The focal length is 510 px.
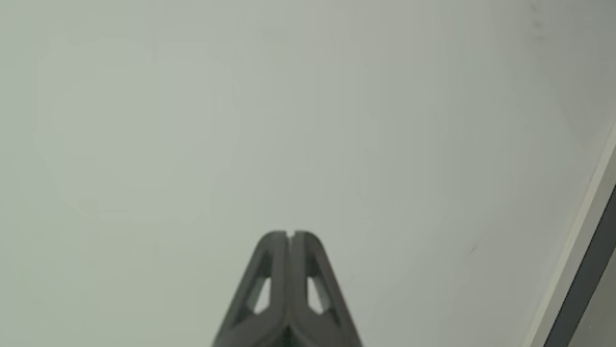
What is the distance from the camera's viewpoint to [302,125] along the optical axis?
22.54 inches

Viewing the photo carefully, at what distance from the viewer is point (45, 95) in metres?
0.54

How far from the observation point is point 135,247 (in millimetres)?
621

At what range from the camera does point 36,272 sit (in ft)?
2.06

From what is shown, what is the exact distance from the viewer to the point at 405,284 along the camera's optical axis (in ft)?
2.19

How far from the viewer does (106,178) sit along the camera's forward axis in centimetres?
58.4

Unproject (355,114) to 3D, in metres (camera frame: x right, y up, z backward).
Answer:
(0.051, 0.065, -0.571)

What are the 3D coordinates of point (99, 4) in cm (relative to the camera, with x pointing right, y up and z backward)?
(-20.8, 16.7, -50.9)

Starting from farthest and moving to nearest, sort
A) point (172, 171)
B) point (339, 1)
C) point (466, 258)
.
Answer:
point (466, 258), point (172, 171), point (339, 1)

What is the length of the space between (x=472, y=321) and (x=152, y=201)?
18.18 inches

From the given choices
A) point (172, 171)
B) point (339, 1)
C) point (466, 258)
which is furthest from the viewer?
point (466, 258)

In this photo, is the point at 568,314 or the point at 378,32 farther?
the point at 568,314

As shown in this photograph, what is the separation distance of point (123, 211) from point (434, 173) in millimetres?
374

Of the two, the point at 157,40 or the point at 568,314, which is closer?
the point at 157,40

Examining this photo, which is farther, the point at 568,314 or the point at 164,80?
the point at 568,314

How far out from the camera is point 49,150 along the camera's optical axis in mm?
566

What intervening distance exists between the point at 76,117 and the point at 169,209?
0.476 feet

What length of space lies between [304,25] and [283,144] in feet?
0.43

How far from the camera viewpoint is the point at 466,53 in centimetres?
55.2

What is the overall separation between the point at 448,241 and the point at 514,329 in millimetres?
189

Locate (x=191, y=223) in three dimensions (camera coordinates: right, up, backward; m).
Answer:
(-0.143, -0.061, -0.612)

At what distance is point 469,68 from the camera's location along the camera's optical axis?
0.56 meters

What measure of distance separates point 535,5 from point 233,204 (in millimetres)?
392
